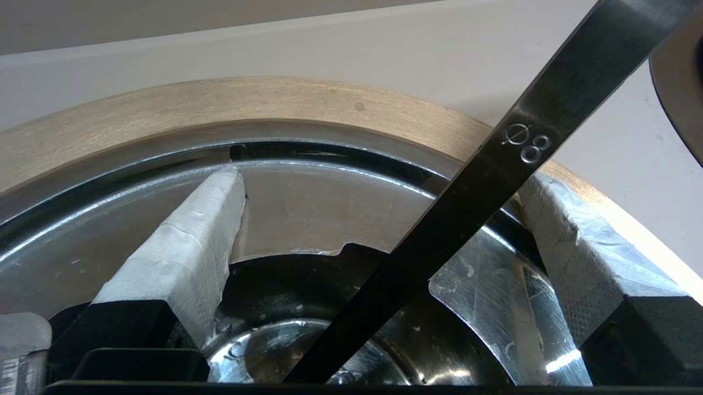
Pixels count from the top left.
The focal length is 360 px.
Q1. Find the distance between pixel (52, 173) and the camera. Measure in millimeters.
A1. Approximately 121 millimeters

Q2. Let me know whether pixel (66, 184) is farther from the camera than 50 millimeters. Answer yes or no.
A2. Yes

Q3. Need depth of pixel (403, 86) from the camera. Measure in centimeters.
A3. Approximately 19.5 centimeters

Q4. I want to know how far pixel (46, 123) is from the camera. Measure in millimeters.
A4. Approximately 130 millimeters

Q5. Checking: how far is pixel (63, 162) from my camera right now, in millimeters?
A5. Approximately 123 millimeters

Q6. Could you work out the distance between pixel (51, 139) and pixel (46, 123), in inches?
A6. Approximately 0.3 inches

